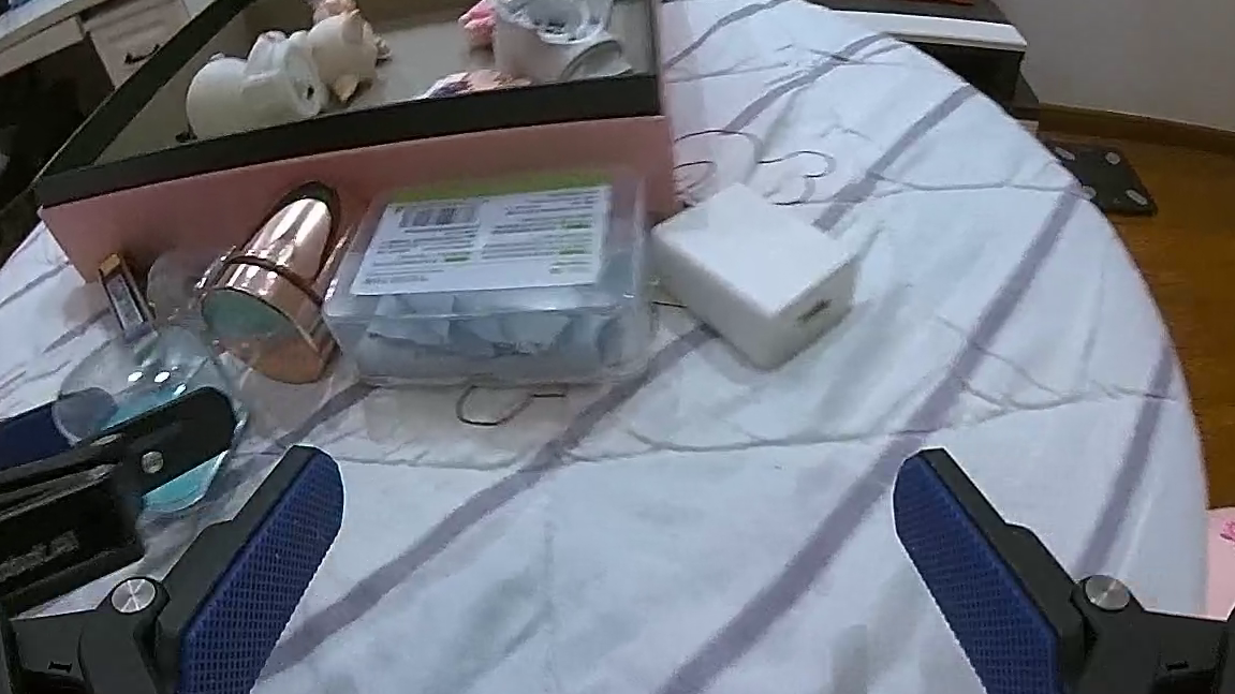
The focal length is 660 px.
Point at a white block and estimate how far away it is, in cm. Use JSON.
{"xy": [762, 274], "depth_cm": 17.6}
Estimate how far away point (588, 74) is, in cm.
25.7
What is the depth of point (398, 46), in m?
0.36
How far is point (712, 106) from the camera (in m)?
0.27
